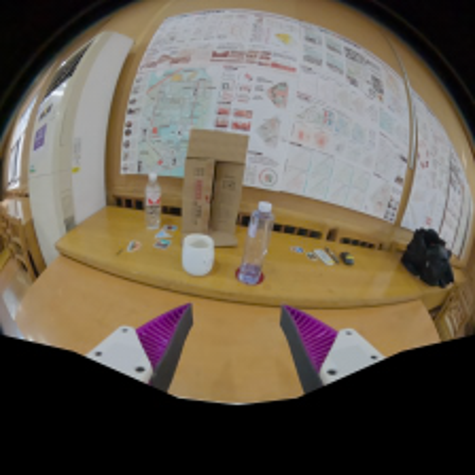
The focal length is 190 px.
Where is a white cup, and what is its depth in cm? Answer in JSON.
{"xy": [191, 255], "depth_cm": 48.1}
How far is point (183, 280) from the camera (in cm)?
49.3
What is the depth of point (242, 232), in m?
0.836
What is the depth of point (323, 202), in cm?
87.3
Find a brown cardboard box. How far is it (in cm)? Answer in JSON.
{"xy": [215, 164], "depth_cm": 65.6}
